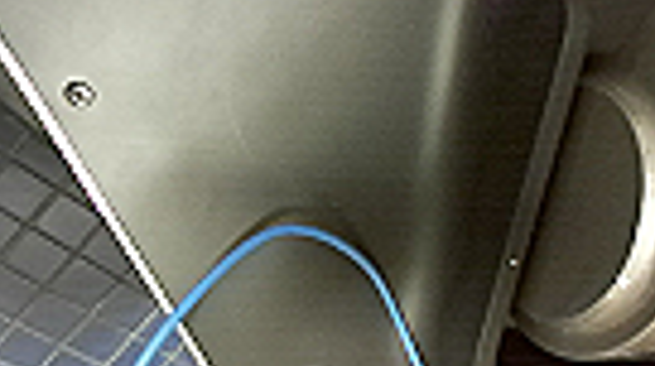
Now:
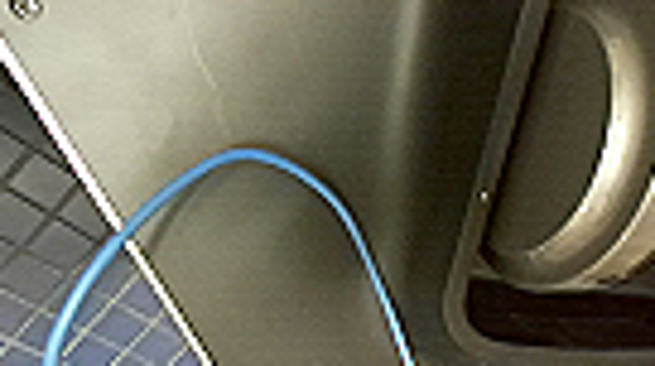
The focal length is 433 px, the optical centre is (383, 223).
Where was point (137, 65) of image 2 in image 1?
[180, 143]
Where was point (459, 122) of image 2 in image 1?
[488, 190]
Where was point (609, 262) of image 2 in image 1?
[643, 339]
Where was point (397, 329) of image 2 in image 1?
out of view
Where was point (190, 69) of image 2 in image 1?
[230, 145]
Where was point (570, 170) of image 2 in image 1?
[602, 248]
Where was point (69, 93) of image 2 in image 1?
[117, 172]
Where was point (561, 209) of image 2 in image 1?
[594, 286]
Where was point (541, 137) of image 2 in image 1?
[571, 209]
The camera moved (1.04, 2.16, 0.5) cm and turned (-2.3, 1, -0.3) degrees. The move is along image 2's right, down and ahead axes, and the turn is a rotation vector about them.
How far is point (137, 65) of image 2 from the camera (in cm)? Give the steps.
Match in image 1: (180, 143)
Lens distortion: small
Without the rotation = (180, 143) rotated by (2.3, -1, 0.3) degrees = (169, 123)
Parallax in y = 123 − 65 = 58 px
Pixels from centre = 123 − 223 = -100 px
Depth = (focal length × move down − pixels from centre × move ahead) / parallax = (433 × 2.16 − (-100) × 0.5) / 58 = (935.28 − (-50)) / 58 = 985.28 / 58 = 17.0 cm
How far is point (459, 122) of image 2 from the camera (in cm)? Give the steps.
Match in image 1: (488, 190)
Lens distortion: small
Without the rotation = (488, 190) rotated by (2.3, -1, 0.3) degrees = (481, 173)
Parallax in y = 173 − 122 = 51 px
Pixels from centre = 173 − 223 = -50 px
Depth = (focal length × move down − pixels from centre × move ahead) / parallax = (433 × 2.16 − (-50) × 0.5) / 51 = (935.28 − (-25)) / 51 = 960.28 / 51 = 18.8 cm
